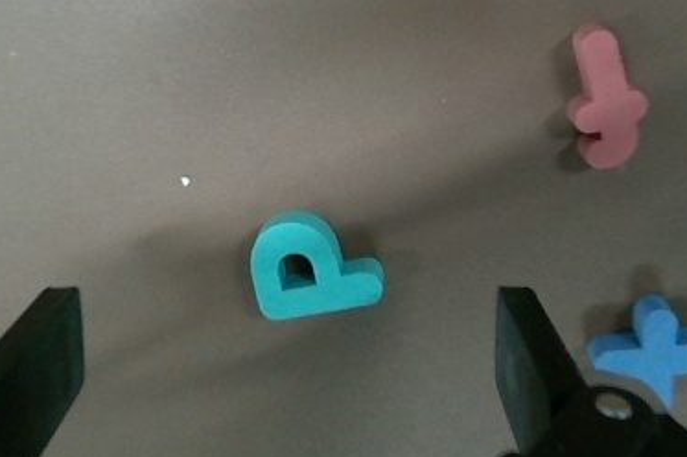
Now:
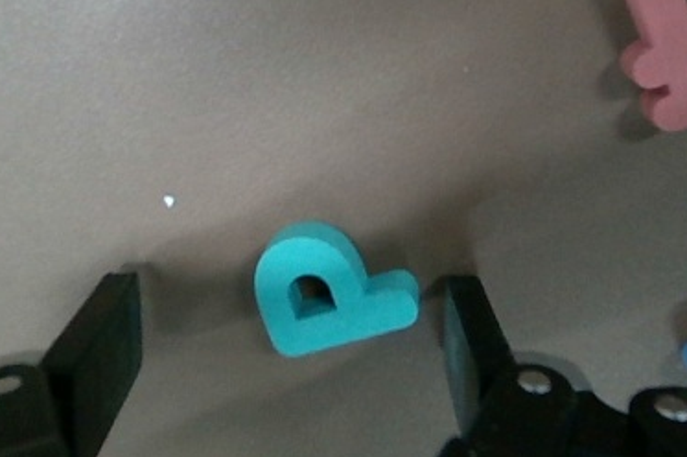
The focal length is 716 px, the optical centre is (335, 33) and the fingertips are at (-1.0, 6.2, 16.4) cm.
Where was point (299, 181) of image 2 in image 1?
[297, 176]
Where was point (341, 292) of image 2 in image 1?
[321, 270]
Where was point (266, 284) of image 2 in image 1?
[259, 259]
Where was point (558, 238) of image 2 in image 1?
[501, 245]
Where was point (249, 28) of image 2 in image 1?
[272, 47]
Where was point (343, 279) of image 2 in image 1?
[324, 260]
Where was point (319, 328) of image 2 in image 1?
[300, 299]
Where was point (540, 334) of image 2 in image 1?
[477, 322]
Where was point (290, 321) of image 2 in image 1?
[276, 291]
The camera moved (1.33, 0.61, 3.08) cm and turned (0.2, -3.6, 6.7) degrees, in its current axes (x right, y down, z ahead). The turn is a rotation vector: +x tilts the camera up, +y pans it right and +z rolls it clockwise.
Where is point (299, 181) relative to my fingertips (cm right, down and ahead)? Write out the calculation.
Same point in image 1: (297, 176)
Lens distortion: small
Corrected for the turn = (297, 176) rotated by (-0.2, 3.6, -6.7) degrees = (359, 179)
Disparity in x = 359 − 299 = 60 px
Pixels from centre = 359 − 335 = 24 px
Depth = (focal length × move right − pixels from centre × move ahead) / disparity = (716 × 1.33 − 24 × 3.08) / 60 = (952.28 − 73.92) / 60 = 878.36 / 60 = 14.6 cm
Right of the camera = (x − centre x) × depth / focal length = (299 − 335) × 14.6 / 716 = -0.7 cm
Down from the camera = (y − centre y) × depth / focal length = (181 − 33) × 14.6 / 716 = 3.0 cm
Offset = (right, down, depth) − fingertips = (-0.7, 3.0, 14.6) − (-1.0, 6.2, 16.4) = (0.3, -3.2, -1.8) cm
Would the fingertips close on that exact spot? no
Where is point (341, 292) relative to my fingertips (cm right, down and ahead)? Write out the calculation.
Same point in image 1: (321, 270)
Lens distortion: small
Corrected for the turn = (321, 270) rotated by (-0.2, 3.6, -6.7) degrees = (394, 271)
Disparity in x = 394 − 341 = 53 px
Pixels from centre = 394 − 335 = 59 px
Depth = (focal length × move right − pixels from centre × move ahead) / disparity = (716 × 1.33 − 59 × 3.08) / 53 = (952.28 − 181.72) / 53 = 770.56 / 53 = 14.5 cm
Right of the camera = (x − centre x) × depth / focal length = (341 − 335) × 14.5 / 716 = 0.1 cm
Down from the camera = (y − centre y) × depth / focal length = (292 − 33) × 14.5 / 716 = 5.2 cm
Offset = (right, down, depth) − fingertips = (0.1, 5.2, 14.5) − (-1.0, 6.2, 16.4) = (1.1, -1.0, -1.9) cm
Would the fingertips close on that exact spot? maybe
